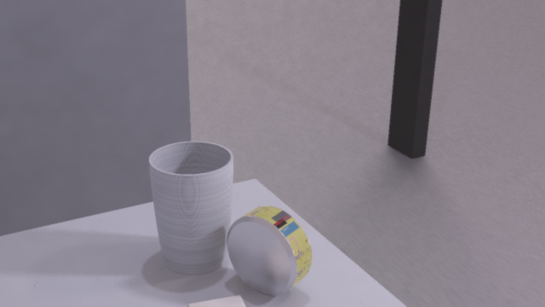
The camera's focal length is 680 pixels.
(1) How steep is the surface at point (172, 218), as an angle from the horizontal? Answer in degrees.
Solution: 86°
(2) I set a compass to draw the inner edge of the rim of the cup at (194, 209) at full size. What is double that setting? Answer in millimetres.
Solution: 81 mm
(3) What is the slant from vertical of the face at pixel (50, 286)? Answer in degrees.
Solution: 90°
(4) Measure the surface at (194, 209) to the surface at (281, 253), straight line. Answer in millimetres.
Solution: 98 mm
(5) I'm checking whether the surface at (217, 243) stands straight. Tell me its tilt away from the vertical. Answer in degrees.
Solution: 5°
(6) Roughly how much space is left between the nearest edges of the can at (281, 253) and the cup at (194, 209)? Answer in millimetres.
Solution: 14 mm
